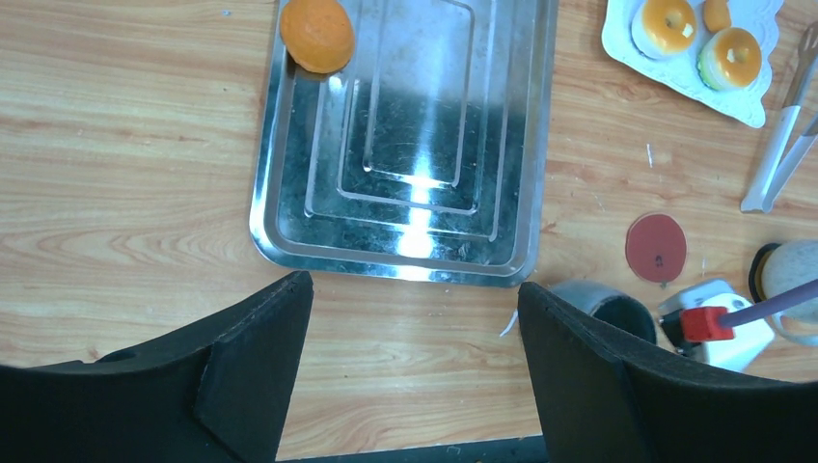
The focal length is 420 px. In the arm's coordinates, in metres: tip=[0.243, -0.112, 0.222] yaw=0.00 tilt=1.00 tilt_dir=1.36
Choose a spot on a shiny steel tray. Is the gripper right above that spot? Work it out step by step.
Shiny steel tray: at (401, 174)
Going straight down, the gripper lands at: (337, 279)
Error right in the picture ≈ 0.052 m
Error up in the picture ≈ 0.094 m
Picture right, in the arm's axes = (cos(yaw), sin(yaw)) = (cos(0.00), sin(0.00)) = (1.000, 0.000)
Picture up, in the arm's axes = (-sin(yaw), cos(yaw)) = (0.000, 1.000)
Move = error right × picture right + error up × picture up = 0.052 × (1.000, 0.000) + 0.094 × (0.000, 1.000) = (0.052, 0.094) m
New position = tip + move = (0.243, -0.112) + (0.052, 0.094) = (0.295, -0.018) m
Distance to move = √(0.052² + 0.094²) = 0.107 m
Lined up (within 0.02 m)? 0.107 ≥ 0.02, so no
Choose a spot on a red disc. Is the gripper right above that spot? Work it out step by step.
Red disc: at (654, 243)
Going straight down, the gripper lands at: (337, 279)
Error right in the picture ≈ 0.344 m
Error up in the picture ≈ 0.045 m
Picture right, in the arm's axes = (cos(yaw), sin(yaw)) = (cos(0.00), sin(0.00)) = (1.000, 0.000)
Picture up, in the arm's axes = (-sin(yaw), cos(yaw)) = (0.000, 1.000)
Move = error right × picture right + error up × picture up = 0.344 × (1.000, 0.000) + 0.045 × (0.000, 1.000) = (0.344, 0.045) m
New position = tip + move = (0.243, -0.112) + (0.344, 0.045) = (0.587, -0.067) m
Distance to move = √(0.344² + 0.045²) = 0.347 m
Lined up (within 0.02 m)? 0.347 ≥ 0.02, so no
